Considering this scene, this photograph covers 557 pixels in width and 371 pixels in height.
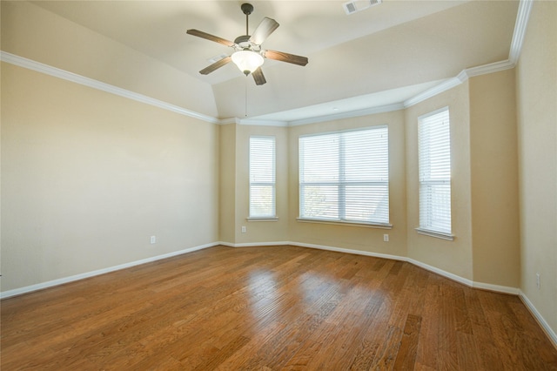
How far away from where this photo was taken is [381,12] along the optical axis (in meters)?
2.58

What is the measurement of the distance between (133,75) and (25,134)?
1503mm

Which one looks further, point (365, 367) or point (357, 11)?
point (357, 11)

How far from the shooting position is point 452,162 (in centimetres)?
331

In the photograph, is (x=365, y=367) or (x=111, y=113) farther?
(x=111, y=113)

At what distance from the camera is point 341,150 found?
4824mm

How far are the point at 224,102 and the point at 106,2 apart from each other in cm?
238

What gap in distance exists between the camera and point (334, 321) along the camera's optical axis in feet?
7.50

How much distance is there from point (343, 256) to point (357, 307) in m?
1.96

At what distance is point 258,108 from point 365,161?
227cm

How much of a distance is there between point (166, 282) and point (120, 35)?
316 centimetres

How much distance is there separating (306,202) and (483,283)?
305 centimetres

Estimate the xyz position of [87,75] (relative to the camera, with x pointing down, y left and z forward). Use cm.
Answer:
(-148, 257, 328)

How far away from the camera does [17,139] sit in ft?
9.21

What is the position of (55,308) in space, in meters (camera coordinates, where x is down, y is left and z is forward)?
(1.27, 2.31, 2.52)

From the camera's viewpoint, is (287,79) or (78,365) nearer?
(78,365)

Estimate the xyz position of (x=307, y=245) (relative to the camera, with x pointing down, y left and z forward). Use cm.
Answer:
(125, -61, 514)

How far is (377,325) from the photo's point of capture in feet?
7.29

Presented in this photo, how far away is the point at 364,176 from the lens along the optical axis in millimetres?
4574

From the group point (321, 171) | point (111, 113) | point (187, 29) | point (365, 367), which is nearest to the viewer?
point (365, 367)

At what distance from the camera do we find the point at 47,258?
9.96 ft

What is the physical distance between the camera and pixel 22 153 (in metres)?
2.84

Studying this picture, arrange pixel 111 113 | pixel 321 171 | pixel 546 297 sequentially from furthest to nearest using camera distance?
pixel 321 171 > pixel 111 113 > pixel 546 297
